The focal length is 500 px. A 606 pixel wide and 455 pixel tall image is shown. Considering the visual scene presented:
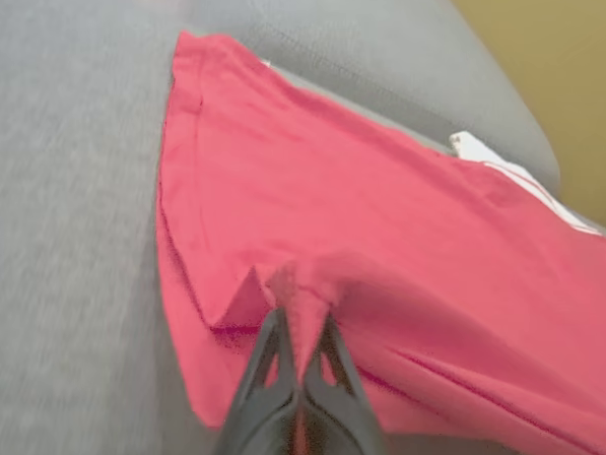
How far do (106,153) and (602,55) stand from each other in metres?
0.926

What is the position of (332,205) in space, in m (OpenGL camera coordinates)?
(0.015, 0.011, -0.262)

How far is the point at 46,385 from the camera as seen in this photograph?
144mm

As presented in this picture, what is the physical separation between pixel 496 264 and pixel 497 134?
1.525 ft

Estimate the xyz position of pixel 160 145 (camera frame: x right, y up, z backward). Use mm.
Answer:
(-69, 39, -245)

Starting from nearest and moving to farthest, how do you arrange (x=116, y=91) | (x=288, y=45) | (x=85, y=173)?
(x=85, y=173) → (x=116, y=91) → (x=288, y=45)

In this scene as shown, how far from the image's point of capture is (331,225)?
24.2 centimetres

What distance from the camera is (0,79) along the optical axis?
0.740 ft

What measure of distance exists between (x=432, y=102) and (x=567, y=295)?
409 mm

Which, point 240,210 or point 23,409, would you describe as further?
point 240,210

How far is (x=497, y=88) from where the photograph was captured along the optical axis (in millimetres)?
834

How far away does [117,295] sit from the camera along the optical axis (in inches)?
6.90

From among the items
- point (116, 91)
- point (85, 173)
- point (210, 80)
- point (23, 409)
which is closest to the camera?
point (23, 409)

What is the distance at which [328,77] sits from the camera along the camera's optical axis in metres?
0.624

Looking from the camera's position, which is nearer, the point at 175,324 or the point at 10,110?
the point at 175,324

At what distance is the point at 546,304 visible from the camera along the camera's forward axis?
30.3 centimetres

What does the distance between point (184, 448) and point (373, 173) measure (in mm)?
210

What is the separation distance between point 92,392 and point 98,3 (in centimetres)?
27.6

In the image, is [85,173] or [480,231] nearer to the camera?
[85,173]

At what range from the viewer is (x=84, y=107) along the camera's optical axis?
238 mm

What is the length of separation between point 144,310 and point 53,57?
0.157 m

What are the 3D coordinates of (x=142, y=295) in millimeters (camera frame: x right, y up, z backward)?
(-59, -25, -180)

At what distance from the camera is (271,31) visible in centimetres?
60.7
